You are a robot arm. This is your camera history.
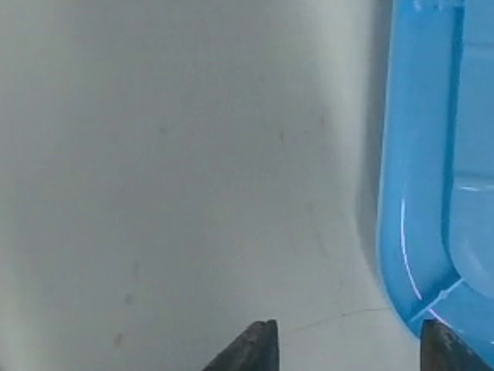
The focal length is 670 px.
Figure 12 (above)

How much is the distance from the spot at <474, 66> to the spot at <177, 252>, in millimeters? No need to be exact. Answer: 120mm
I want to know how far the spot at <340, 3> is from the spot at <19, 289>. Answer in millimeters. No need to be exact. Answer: 150mm
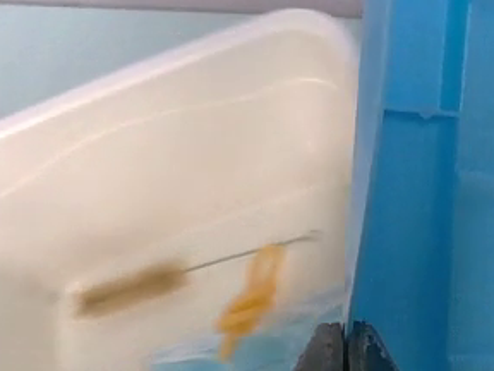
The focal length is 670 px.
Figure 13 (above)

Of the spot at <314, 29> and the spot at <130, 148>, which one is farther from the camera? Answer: The spot at <130, 148>
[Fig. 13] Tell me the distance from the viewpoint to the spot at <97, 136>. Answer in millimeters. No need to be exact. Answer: 460mm
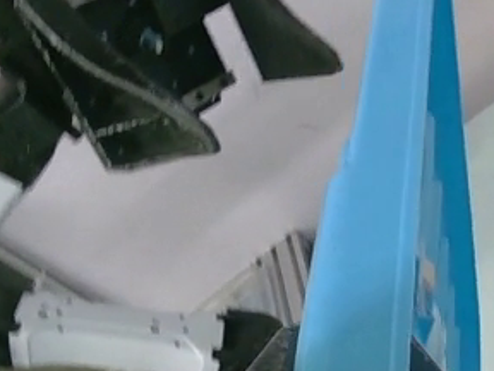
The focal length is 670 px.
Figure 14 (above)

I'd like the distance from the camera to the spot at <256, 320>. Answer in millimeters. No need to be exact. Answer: 705mm
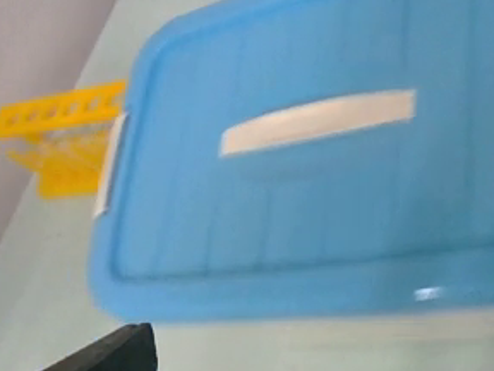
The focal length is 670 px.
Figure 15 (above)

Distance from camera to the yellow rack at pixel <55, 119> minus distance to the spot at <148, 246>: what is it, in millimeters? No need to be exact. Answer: 310mm
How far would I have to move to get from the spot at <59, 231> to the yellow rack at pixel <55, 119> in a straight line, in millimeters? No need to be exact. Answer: 141mm
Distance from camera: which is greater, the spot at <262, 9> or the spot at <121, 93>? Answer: The spot at <121, 93>
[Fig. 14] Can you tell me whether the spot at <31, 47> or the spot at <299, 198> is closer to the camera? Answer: The spot at <31, 47>
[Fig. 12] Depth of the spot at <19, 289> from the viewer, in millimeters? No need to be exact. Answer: 252mm
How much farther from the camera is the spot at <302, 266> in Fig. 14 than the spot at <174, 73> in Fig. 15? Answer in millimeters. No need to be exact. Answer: 410mm
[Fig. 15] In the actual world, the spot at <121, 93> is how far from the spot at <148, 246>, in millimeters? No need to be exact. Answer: 295mm
